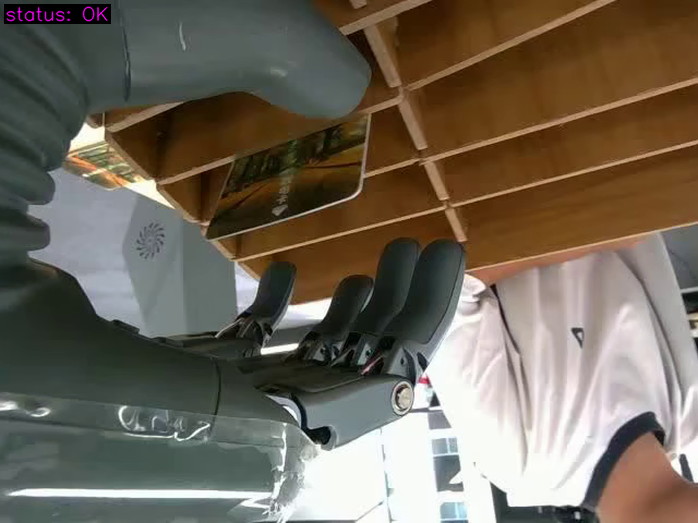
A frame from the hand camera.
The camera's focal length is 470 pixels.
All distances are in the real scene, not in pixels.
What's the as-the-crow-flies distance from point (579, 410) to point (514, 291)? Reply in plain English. The distance is about 14.3 centimeters.
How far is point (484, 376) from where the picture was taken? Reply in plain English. Approximately 48.3 centimeters.
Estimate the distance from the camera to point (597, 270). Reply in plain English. Depth: 52.7 centimeters.
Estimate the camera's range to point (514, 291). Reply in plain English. That's 52.1 centimeters.
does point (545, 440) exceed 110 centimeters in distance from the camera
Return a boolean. false
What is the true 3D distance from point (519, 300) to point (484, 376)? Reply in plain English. It comes to 9.7 centimeters.
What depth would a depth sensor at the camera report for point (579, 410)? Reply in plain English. 48.8 centimeters or so.
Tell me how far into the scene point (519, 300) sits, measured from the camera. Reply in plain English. It's 51.6 centimeters away.
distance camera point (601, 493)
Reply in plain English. 50.5 centimeters.
